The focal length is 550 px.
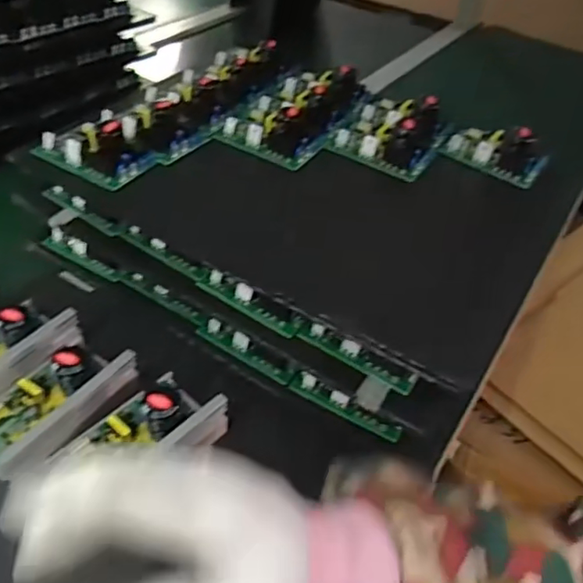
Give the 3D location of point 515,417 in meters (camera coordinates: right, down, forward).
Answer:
(0.254, 0.143, 0.628)

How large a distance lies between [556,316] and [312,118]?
0.445 m

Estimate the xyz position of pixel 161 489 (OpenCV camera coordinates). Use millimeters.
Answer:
(-53, 81, 227)

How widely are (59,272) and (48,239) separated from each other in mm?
45

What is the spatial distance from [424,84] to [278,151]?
596 millimetres

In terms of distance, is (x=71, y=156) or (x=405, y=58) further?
(x=405, y=58)

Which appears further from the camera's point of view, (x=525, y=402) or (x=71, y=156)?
(x=525, y=402)

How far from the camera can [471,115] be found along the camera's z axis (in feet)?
3.238

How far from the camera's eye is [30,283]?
59.4 centimetres

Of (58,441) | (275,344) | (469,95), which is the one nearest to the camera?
(58,441)

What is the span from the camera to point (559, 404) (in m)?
0.775

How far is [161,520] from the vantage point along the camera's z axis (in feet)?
0.716

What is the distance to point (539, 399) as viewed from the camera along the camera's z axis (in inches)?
31.17

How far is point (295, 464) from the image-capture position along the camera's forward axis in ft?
1.673

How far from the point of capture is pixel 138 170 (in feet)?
1.817

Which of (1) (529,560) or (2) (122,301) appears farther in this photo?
(2) (122,301)

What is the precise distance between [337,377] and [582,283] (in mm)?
497

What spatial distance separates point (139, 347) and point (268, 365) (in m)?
0.130

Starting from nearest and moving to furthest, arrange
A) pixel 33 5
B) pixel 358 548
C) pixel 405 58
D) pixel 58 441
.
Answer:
pixel 358 548
pixel 58 441
pixel 33 5
pixel 405 58

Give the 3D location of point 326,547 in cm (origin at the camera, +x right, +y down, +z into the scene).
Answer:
(1.6, 12.0, 26.0)

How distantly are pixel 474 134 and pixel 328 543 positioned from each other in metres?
0.544

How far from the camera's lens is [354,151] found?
0.622 meters

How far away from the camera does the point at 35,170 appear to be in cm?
55.8
